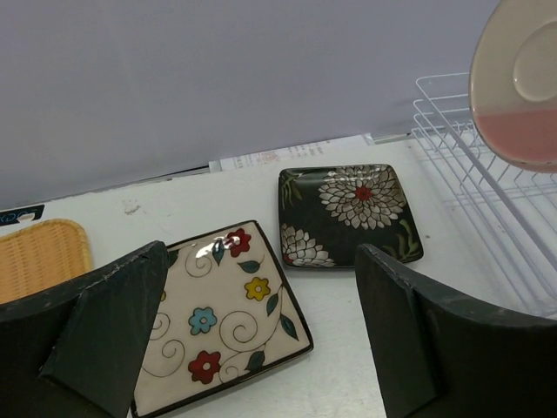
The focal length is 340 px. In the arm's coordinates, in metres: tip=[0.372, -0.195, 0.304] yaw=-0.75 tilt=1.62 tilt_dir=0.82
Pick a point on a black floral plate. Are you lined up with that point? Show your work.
Black floral plate: pixel (335, 209)
Spot straight below the gripper: (274, 408)
Offset right in the image ≈ 0.096 m
Offset up in the image ≈ 0.277 m
Image right, in the arm's axes = (cos(yaw), sin(yaw)) = (cos(-0.75), sin(-0.75)) = (0.732, -0.682)
Image up, in the arm's axes = (-sin(yaw), cos(yaw)) = (0.682, 0.732)
Move = offset right × image right + offset up × image up = 0.096 × (0.732, -0.682) + 0.277 × (0.682, 0.732) = (0.259, 0.137) m
Goal = tip + move = (0.372, -0.195) + (0.259, 0.137) = (0.631, -0.058) m
Distance to move = √(0.259² + 0.137²) = 0.293 m
Lined up (within 0.02 m)? 0.293 ≥ 0.02, so no
